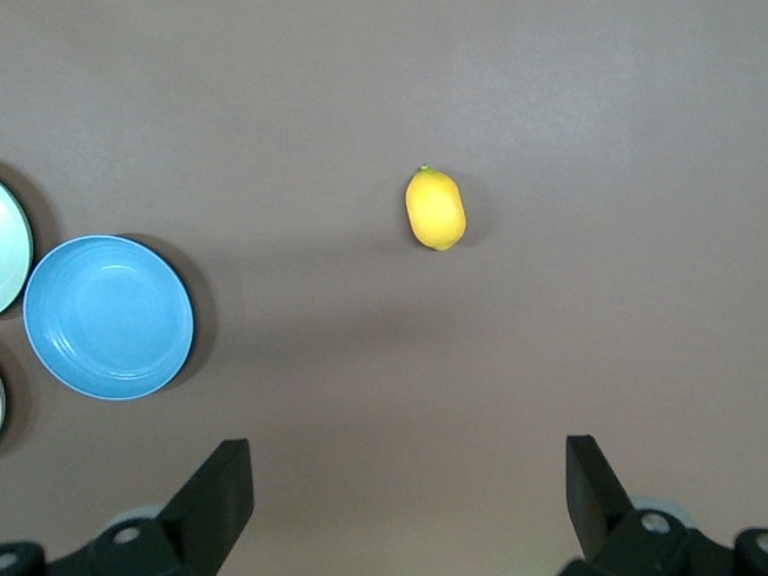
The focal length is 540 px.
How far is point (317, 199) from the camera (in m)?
0.612
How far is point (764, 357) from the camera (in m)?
0.628
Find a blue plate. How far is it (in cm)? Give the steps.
Pixel: (108, 312)
Endpoints: (24, 317), (192, 317)
Size in pixels = 192 − 24 = 168 px
True size ≈ 19.6 cm
Depth = focal length × true size ÷ size in pixels = 540 × 19.6 ÷ 168 = 63.0 cm
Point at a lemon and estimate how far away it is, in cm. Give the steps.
Pixel: (434, 205)
Endpoints: (423, 166), (446, 249)
Size in pixels = √((446 − 423)² + (249 − 166)²) = 86 px
True size ≈ 9.2 cm
Depth = focal length × true size ÷ size in pixels = 540 × 9.2 ÷ 86 = 57.8 cm
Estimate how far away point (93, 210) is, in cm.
62.0
